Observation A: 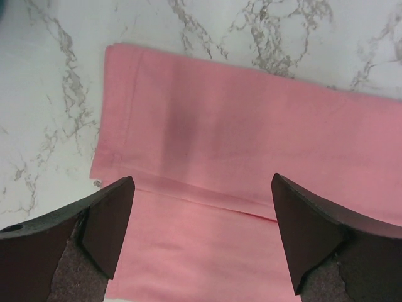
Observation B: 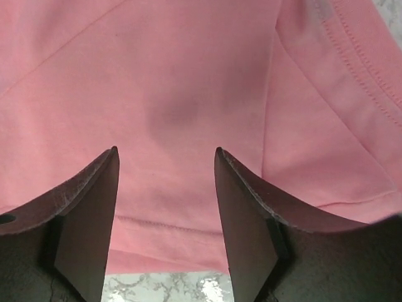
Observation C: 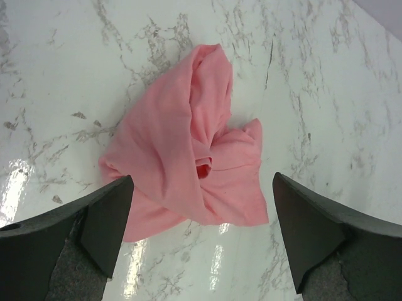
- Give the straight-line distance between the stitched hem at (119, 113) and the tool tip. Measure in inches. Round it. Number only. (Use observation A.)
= 4
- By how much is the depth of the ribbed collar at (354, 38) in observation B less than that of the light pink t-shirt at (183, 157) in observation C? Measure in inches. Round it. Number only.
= 3
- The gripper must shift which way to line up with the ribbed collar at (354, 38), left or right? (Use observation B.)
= right
